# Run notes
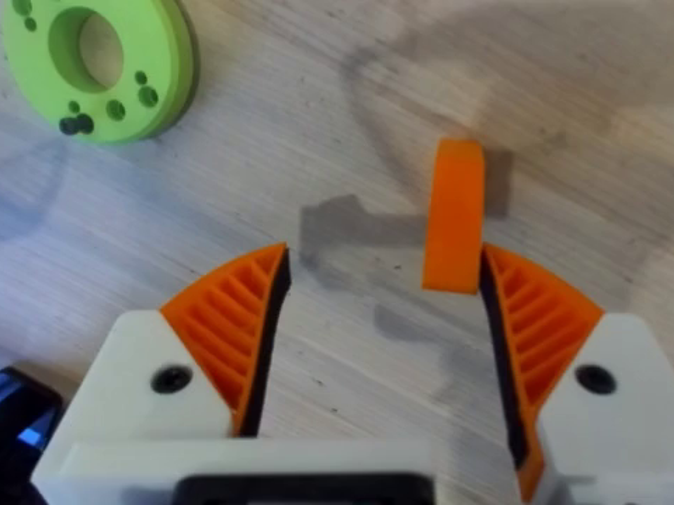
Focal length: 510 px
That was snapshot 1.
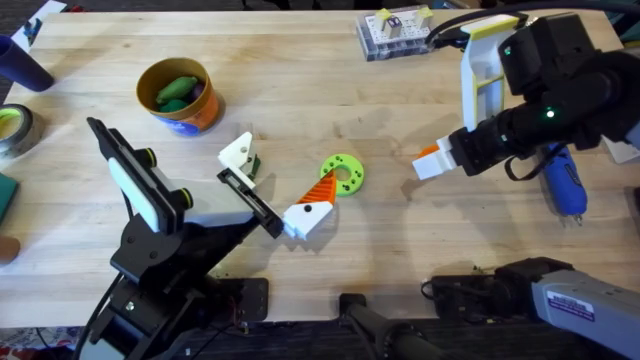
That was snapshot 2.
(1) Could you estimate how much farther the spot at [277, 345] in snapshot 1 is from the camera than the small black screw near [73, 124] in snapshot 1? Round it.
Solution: about 6 cm
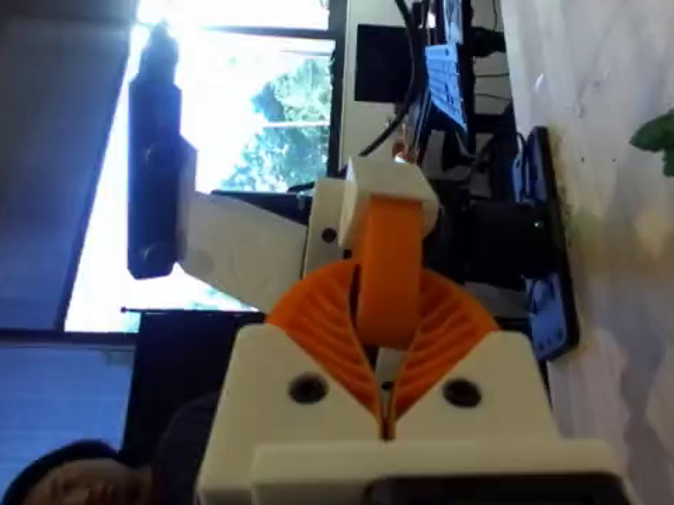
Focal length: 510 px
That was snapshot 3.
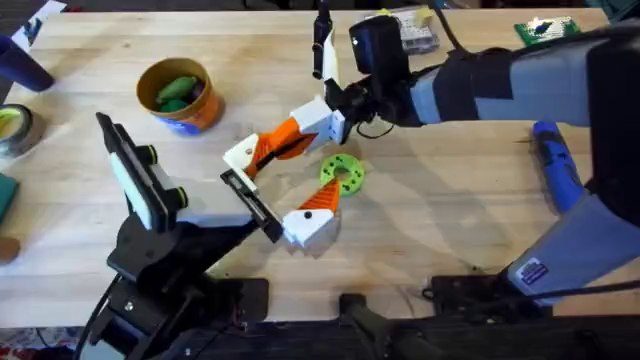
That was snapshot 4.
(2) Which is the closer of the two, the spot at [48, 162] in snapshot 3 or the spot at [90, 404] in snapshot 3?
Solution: the spot at [90, 404] in snapshot 3
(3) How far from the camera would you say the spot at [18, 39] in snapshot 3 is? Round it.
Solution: about 214 cm
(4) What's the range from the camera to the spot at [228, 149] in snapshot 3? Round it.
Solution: about 215 cm
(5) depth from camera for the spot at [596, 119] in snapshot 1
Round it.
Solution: about 23 cm
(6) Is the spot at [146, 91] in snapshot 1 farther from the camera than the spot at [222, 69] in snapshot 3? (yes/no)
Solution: no
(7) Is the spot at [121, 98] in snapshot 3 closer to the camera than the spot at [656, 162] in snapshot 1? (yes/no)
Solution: no
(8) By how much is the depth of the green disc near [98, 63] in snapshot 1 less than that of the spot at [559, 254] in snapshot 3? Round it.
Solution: 12 cm
